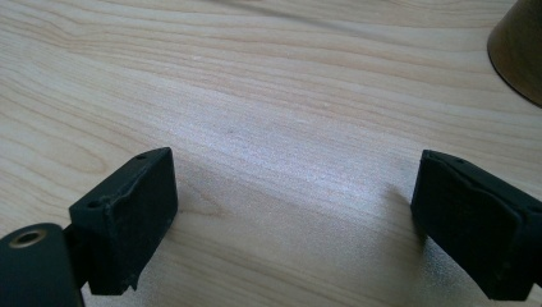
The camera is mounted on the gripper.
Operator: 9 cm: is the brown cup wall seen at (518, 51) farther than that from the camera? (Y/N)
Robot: Y
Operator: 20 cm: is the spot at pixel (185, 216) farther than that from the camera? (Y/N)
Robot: N
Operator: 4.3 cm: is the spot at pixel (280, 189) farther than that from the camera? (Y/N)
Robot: Y
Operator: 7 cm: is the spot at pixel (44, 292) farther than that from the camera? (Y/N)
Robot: N
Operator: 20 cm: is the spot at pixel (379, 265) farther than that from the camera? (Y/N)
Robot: N
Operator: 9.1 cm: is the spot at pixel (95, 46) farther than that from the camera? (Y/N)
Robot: Y
